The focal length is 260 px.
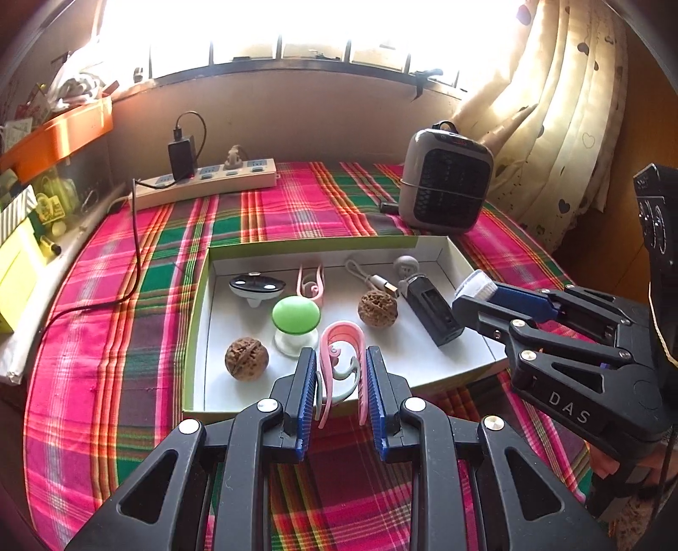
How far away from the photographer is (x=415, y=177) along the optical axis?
0.917 feet

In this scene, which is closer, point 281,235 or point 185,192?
point 281,235

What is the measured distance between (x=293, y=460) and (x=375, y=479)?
0.10 meters

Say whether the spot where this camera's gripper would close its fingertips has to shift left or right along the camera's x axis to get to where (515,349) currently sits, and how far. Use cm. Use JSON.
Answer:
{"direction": "right", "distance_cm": 7.9}

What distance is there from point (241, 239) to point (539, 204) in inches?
34.58

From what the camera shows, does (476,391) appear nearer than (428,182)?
Yes

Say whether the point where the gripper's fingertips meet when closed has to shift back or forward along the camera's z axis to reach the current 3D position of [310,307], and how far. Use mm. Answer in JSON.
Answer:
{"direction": "forward", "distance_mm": 48}

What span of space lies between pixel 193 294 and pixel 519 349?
0.811 feet

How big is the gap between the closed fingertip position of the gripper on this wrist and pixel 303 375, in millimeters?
38

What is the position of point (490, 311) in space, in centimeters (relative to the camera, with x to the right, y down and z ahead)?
(8.3, 1.3, 12.7)

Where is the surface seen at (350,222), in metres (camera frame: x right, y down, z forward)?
(0.014, -0.083, 0.323)

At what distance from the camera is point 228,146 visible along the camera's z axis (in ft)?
1.47

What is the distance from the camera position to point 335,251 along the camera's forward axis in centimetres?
24.3

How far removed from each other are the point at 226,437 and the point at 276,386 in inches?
1.15

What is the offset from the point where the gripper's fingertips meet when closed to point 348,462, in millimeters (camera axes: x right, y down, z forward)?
(6, 73, 6)

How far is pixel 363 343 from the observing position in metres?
0.12

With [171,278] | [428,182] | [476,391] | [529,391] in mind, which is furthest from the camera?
[428,182]

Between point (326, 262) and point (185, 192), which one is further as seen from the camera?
point (185, 192)

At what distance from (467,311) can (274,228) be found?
0.760 ft

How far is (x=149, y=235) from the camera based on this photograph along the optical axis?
0.893 ft

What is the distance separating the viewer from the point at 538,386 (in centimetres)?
7.3

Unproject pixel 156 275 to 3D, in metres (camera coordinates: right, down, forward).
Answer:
(-0.191, -0.014, 0.224)

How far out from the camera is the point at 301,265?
8.92 inches

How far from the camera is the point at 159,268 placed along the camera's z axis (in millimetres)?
232

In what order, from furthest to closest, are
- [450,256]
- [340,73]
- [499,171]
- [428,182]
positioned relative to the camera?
[499,171] → [340,73] → [428,182] → [450,256]

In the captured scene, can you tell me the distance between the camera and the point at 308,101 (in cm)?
42.6

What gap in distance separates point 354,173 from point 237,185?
22.1 cm
